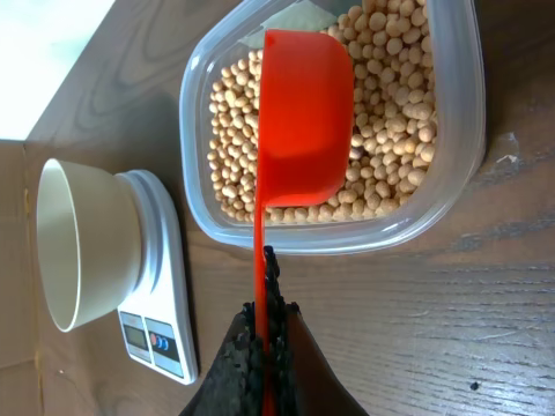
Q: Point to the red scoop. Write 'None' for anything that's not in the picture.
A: 303,116
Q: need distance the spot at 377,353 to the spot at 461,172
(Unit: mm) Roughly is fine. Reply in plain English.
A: Approximately 138 mm.
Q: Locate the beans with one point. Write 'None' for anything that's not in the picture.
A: 387,128
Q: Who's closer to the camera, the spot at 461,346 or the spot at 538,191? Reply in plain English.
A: the spot at 538,191
